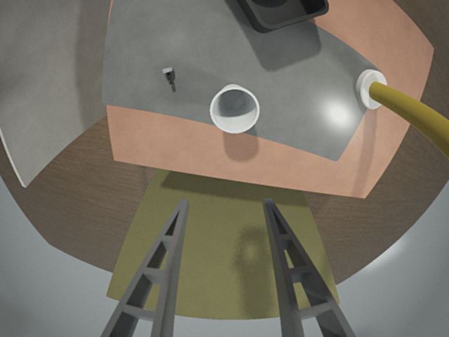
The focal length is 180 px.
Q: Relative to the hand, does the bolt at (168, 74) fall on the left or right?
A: left
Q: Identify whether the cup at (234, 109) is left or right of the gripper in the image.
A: right
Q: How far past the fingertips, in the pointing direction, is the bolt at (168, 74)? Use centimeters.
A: 25.2
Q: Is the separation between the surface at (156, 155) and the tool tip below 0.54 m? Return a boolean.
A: true
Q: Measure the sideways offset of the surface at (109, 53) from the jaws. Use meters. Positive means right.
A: -0.231
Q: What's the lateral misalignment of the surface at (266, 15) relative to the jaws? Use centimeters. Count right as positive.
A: +7.2
